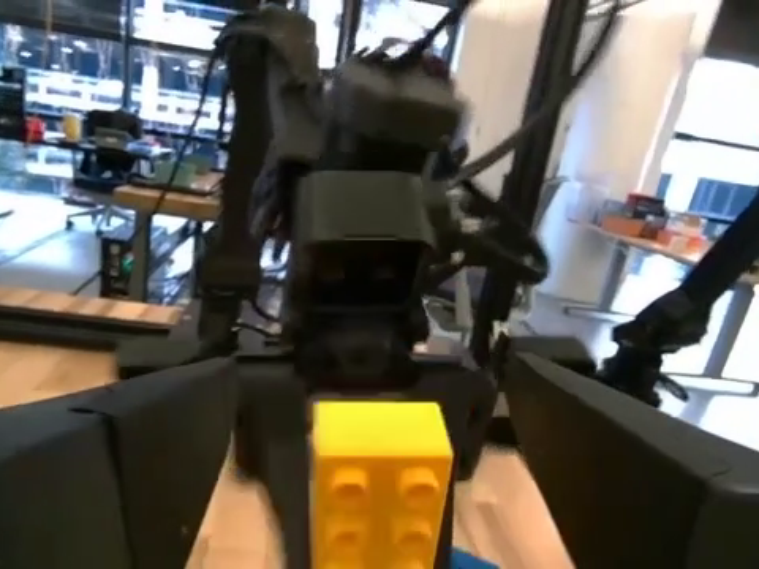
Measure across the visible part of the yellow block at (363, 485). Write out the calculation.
Physical size ≈ 2.7 cm
Opposite edges: (313, 485), (448, 485)
Apparent size = 448 - 313 = 135 px
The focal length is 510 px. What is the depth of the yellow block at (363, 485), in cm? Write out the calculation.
Depth = focal length × physical size / apparent size = 510 × 2.7 / 135 = 10.2 cm
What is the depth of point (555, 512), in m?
0.087
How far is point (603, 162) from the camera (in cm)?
402.5
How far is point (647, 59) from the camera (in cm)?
388.2
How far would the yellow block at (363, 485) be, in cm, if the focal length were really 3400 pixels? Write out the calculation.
Depth = focal length × physical size / apparent size = 3400 × 2.7 / 135 = 68.0 cm
